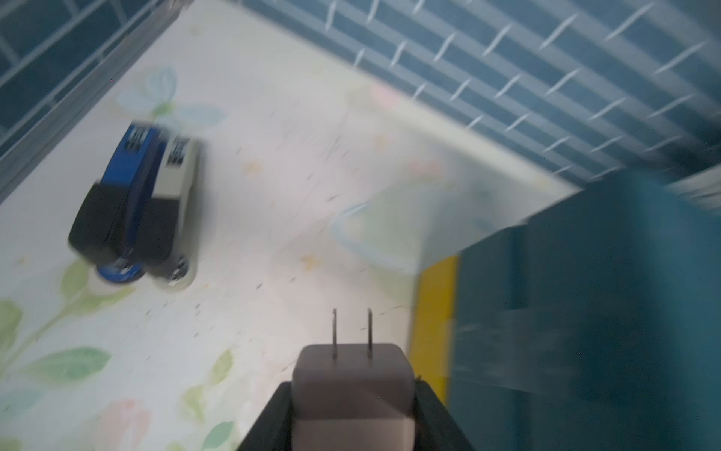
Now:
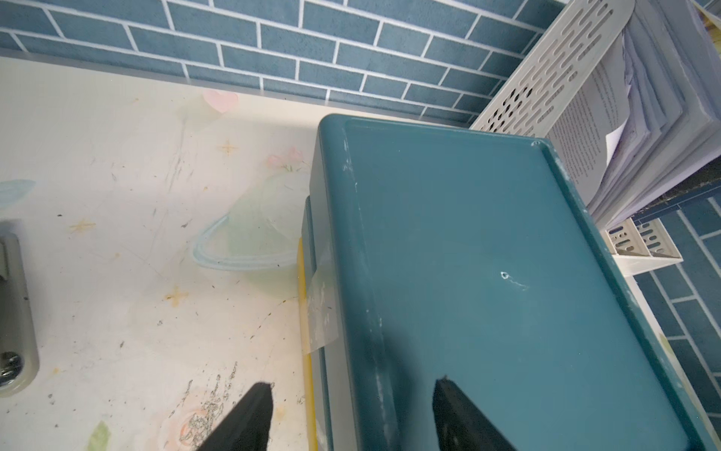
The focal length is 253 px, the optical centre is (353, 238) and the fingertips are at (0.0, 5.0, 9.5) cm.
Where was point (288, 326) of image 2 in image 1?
[397, 332]
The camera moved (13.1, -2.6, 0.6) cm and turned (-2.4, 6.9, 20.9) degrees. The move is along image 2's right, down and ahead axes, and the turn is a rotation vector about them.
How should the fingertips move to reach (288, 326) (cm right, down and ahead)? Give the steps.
In image 1: (397, 332)
Lens distortion: small
Corrected for the turn = (397, 332) rotated by (2.4, -6.9, -20.9) degrees = (394, 303)
Parallax in x = 394 - 288 = 106 px
Pixels from centre = 394 - 353 = 41 px
Depth = (focal length * move right - pixels from centre * move ahead) / parallax = (253 * 13.1 - 41 * 0.6) / 106 = (3314.3 - 24.6) / 106 = 3289.7 / 106 = 31.0 cm
Right of the camera: about -7.9 cm
Down from the camera: about 10.0 cm
Offset = (right, down, depth) - fingertips = (-7.9, 10.0, 31.0) - (0.0, 5.0, 9.5) = (-7.9, 5.0, 21.5) cm
Would closing now pinch that exact spot? no
